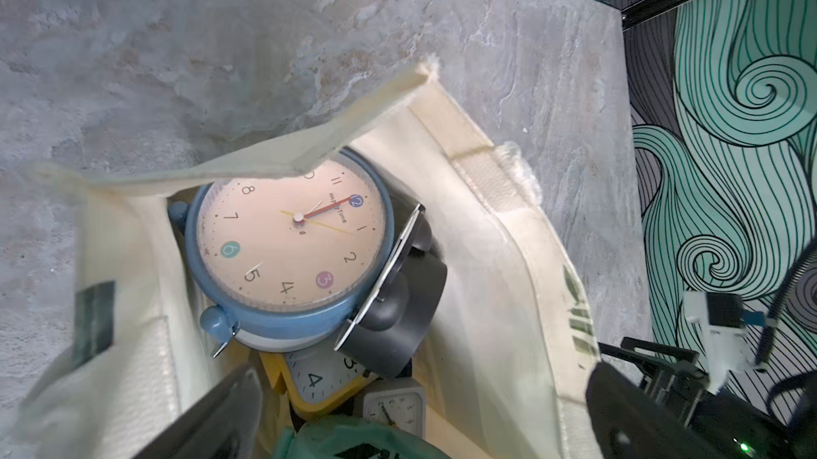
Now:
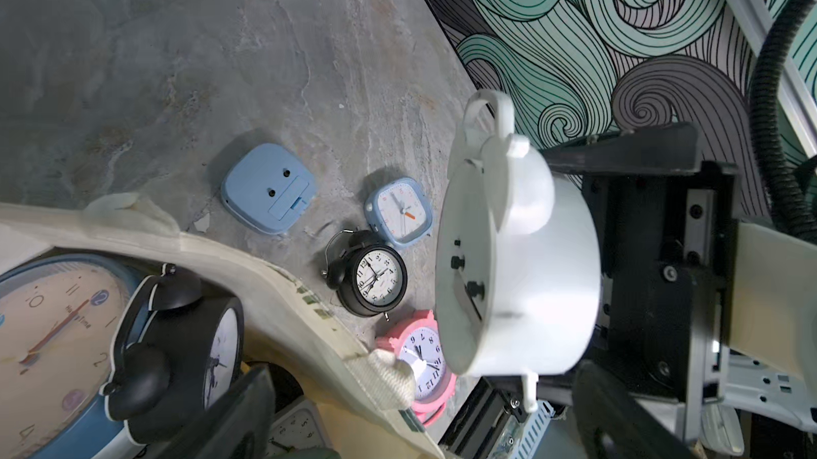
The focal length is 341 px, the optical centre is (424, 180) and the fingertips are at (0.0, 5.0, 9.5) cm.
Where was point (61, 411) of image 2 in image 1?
[315, 285]
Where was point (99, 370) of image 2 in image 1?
[351, 267]
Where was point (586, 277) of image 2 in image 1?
out of view
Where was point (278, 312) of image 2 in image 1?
[484, 303]
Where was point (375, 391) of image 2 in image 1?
[580, 449]
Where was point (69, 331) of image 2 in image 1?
[329, 217]
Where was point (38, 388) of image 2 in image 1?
[302, 253]
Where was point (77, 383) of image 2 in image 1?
[330, 267]
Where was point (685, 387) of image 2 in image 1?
out of view
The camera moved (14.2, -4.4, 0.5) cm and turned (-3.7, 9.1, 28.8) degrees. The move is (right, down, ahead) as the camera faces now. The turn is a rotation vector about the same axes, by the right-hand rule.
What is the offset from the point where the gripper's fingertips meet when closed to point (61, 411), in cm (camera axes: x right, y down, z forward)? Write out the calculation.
Match in image 1: (315, 285)
Lens distortion: small
With the camera's turn undone = (315, 285) rotated by (3.7, -9.1, -28.8) degrees = (320, 321)
Disparity in x = 320 - 61 = 259 px
Pixels from centre = 320 - 424 = -104 px
Depth = (focal length * move right - pixels from centre * move ahead) / disparity = (341 * 14.2 - (-104) * 0.5) / 259 = (4842.2 - (-52)) / 259 = 4894.2 / 259 = 18.9 cm
Right of the camera: about -20.2 cm
Down from the camera: about 12.0 cm
From the fingertips = (right, down, depth) - fingertips = (-20.2, 12.0, 18.9) - (0.0, 5.0, 9.5) = (-20.2, 7.0, 9.4) cm
Between the fingers? no
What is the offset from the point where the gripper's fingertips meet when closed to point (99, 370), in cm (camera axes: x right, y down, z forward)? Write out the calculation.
Match in image 1: (351, 267)
Lens distortion: small
With the camera's turn undone = (351, 267) rotated by (3.7, -9.1, -28.8) degrees = (344, 286)
Disparity in x = 344 - 99 = 245 px
Pixels from centre = 344 - 424 = -80 px
Depth = (focal length * move right - pixels from centre * move ahead) / disparity = (341 * 14.2 - (-80) * 0.5) / 245 = (4842.2 - (-40)) / 245 = 4882.2 / 245 = 19.9 cm
Right of the camera: about -19.0 cm
Down from the camera: about 10.4 cm
From the fingertips = (right, down, depth) - fingertips = (-19.0, 10.4, 19.9) - (0.0, 5.0, 9.5) = (-19.0, 5.4, 10.4) cm
Between the fingers? no
